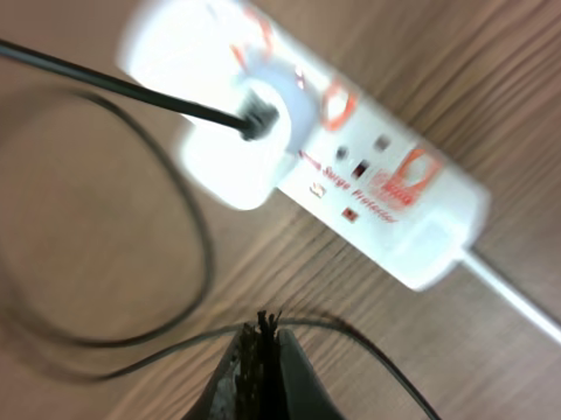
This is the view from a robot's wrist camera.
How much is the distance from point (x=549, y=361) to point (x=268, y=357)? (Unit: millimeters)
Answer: 245 mm.
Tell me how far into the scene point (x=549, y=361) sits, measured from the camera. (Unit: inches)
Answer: 9.4 in.
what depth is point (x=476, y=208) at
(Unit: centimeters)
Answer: 20.1 cm.
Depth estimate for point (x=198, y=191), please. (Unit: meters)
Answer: 0.242 m.
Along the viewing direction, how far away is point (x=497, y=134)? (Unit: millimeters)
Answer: 210 mm.
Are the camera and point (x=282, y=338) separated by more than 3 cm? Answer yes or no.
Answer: Yes.
